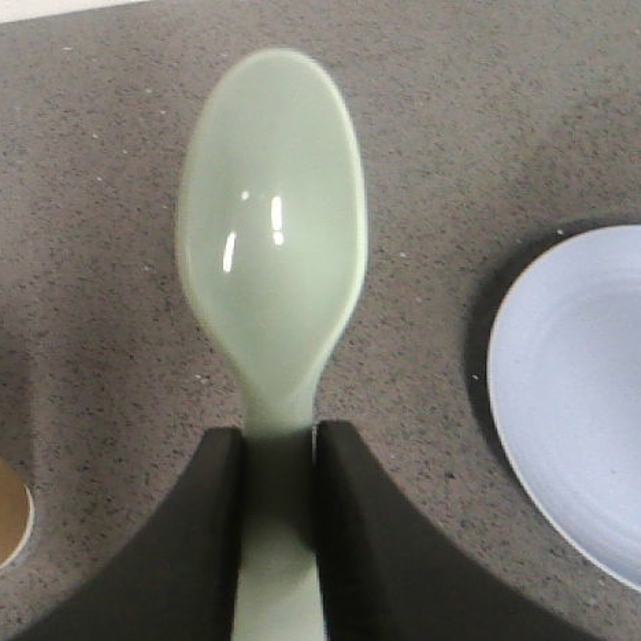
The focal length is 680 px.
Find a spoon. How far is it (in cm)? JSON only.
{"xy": [270, 202], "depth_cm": 12.6}
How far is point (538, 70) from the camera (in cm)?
51.8
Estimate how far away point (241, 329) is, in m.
0.122
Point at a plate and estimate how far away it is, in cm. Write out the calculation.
Location: (608, 348)
Opposite edges: (608, 228), (608, 573)
Apparent size = 573 - 228 = 345 px
Real size ≈ 20.6 cm
Depth = focal length · real size / apparent size = 680 · 20.6 / 345 = 40.6 cm
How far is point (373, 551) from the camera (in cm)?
7.8
